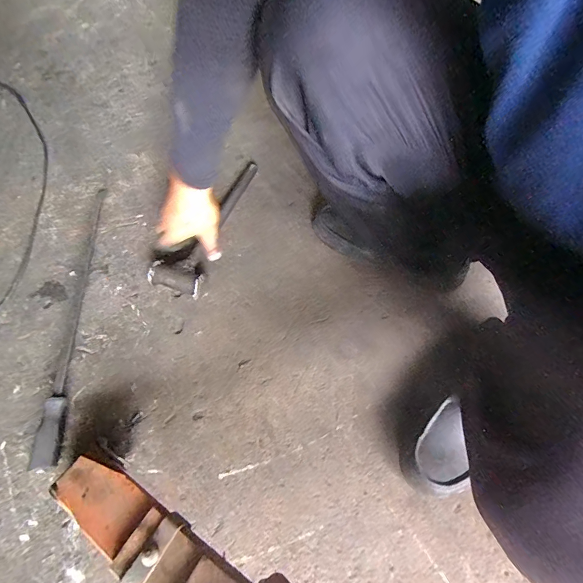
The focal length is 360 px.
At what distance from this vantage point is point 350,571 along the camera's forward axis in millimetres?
449

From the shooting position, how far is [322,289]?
0.668 metres

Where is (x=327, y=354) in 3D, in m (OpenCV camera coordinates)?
(0.060, 0.106, 0.602)

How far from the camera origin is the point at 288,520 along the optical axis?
471mm

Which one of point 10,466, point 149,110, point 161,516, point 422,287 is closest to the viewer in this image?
point 161,516

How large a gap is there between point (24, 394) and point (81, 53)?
94.7cm

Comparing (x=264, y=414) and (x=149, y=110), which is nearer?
(x=264, y=414)

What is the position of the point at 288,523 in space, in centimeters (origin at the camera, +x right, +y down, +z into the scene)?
(-0.4, 30.3, 47.0)

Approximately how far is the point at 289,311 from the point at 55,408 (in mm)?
376

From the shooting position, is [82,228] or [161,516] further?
[82,228]

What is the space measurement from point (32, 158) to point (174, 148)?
308 millimetres

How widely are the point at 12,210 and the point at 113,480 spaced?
2.003 feet

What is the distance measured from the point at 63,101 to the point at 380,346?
99.2cm

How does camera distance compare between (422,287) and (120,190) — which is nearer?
(422,287)

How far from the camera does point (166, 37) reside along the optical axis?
3.622 feet

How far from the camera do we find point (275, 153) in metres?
0.856

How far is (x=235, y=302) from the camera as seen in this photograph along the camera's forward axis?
0.641 metres

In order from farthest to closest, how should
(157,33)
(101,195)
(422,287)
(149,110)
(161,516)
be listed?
(157,33) > (149,110) > (101,195) > (422,287) > (161,516)

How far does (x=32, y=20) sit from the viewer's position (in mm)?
1082

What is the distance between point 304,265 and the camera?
695mm

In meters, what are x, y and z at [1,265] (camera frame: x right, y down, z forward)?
(-0.528, -0.047, 0.653)

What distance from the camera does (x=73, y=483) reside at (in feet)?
1.352

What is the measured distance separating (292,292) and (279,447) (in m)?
0.266
